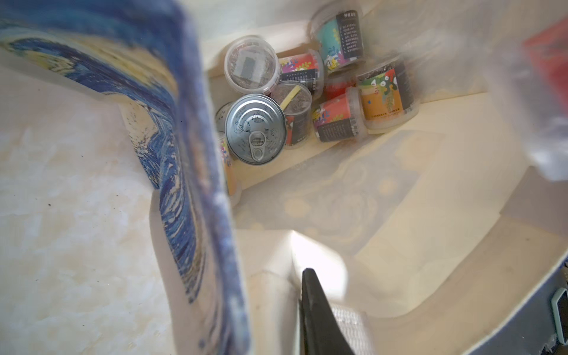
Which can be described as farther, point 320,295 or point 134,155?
point 134,155

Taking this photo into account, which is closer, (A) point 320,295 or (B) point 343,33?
(A) point 320,295

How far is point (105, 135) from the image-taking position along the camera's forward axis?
0.245 metres

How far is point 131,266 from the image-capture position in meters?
0.253

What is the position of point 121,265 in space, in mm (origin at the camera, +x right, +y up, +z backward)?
(-208, -112, -250)

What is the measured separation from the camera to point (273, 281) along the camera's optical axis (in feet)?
0.272

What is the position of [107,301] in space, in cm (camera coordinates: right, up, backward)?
(-22.0, -15.2, -24.5)

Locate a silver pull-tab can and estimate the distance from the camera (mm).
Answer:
(255, 129), 224 mm

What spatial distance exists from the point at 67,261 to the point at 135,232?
0.234ft

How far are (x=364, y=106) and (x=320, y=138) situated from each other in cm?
6.9

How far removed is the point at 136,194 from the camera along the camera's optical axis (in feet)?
0.838

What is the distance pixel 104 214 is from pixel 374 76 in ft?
1.225

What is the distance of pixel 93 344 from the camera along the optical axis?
0.240m

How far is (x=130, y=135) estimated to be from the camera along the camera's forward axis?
253mm

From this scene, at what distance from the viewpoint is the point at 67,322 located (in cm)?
23.2

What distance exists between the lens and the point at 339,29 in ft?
0.868

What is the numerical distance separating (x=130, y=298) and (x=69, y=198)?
0.137 meters
